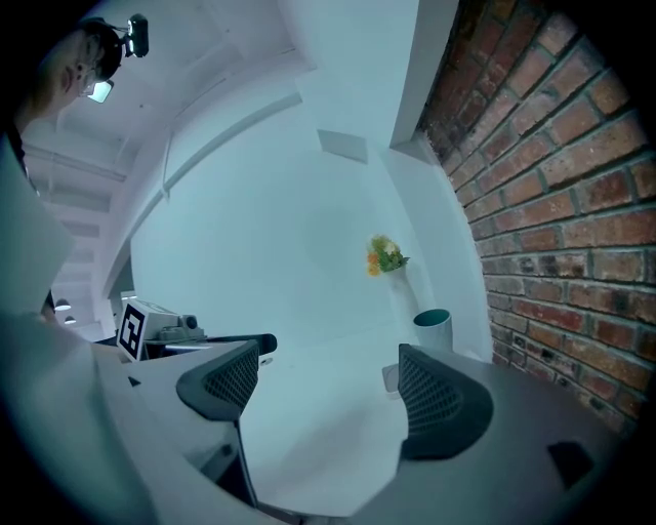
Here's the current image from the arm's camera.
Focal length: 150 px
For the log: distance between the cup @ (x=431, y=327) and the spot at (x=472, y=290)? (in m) I get 0.330 m.
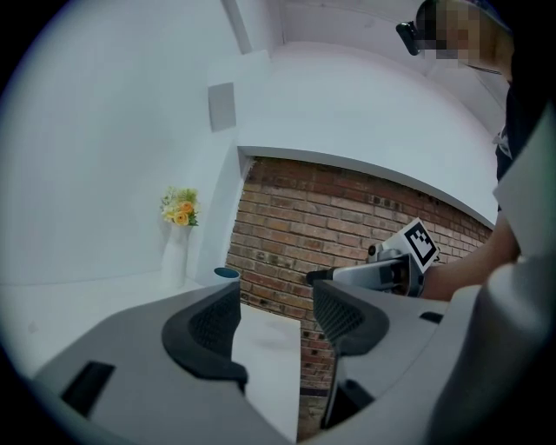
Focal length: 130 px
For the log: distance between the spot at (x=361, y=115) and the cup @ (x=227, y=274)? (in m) I get 0.933 m.
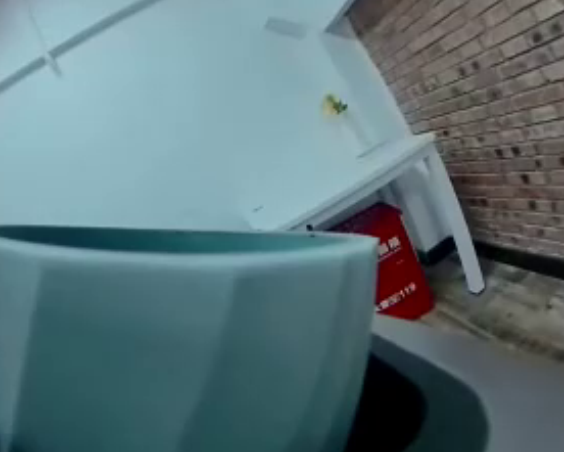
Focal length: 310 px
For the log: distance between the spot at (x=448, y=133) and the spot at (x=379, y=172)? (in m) I get 0.506 m.
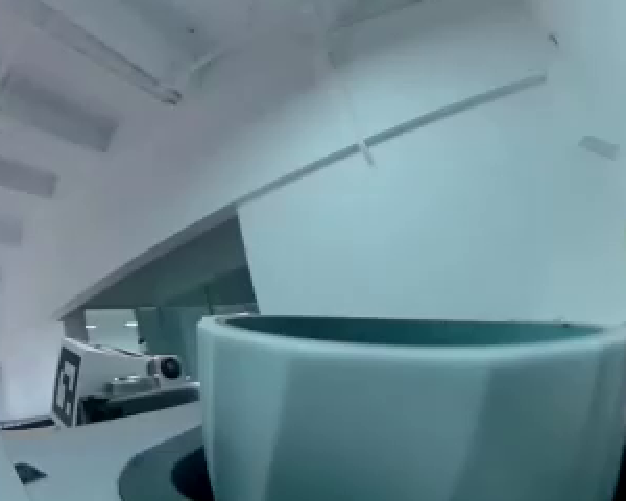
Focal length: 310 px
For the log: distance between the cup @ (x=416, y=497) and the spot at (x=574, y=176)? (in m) I get 1.909 m.
